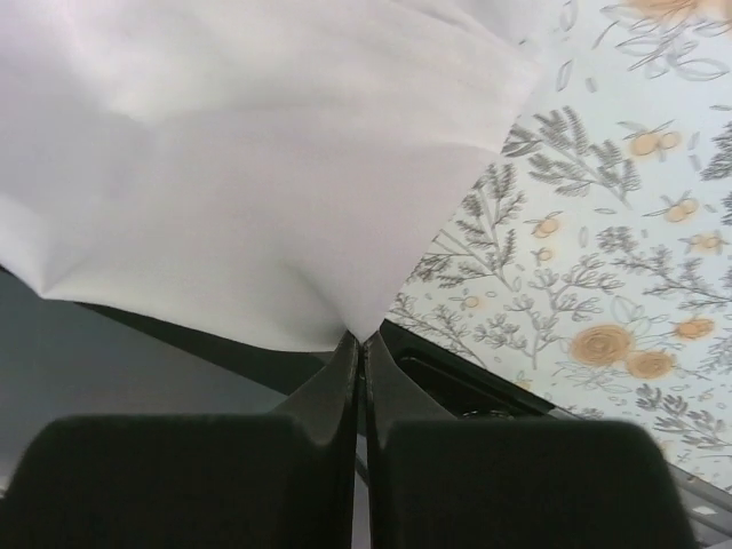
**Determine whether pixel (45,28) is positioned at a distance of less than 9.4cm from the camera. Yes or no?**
no

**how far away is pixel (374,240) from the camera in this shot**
Close to 23.2cm.

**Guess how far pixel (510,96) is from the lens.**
20.8cm or so.

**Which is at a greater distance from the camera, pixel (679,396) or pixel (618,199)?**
Pixel (679,396) is further away.

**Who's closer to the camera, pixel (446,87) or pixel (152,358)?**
Pixel (446,87) is in front.

